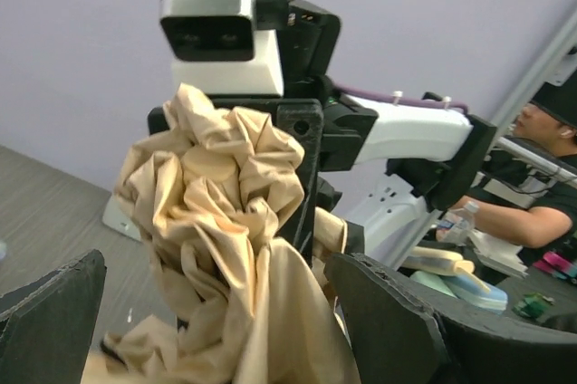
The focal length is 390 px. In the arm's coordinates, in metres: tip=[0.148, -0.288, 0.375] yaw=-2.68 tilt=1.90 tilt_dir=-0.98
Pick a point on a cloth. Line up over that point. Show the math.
Cloth: at (255, 367)
Going straight down, the gripper lands at: (226, 257)
Offset right in the image: about 0.011 m
Offset up in the image: about -0.045 m
Image right, in the arm's axes = (cos(yaw), sin(yaw)) = (cos(-2.68), sin(-2.68)) = (-0.895, -0.445)
Image up, in the arm's axes = (-sin(yaw), cos(yaw)) = (0.445, -0.895)
Move = offset right * image right + offset up * image up = 0.011 * (-0.895, -0.445) + (-0.045) * (0.445, -0.895) = (-0.030, 0.035) m
Target = tip + move = (0.148, -0.288) + (-0.030, 0.035) = (0.118, -0.253) m
Distance to move = sqrt((-0.030)^2 + 0.035^2) = 0.046 m
Lined up to begin with (within 0.02 m)? 0.046 >= 0.02, so no
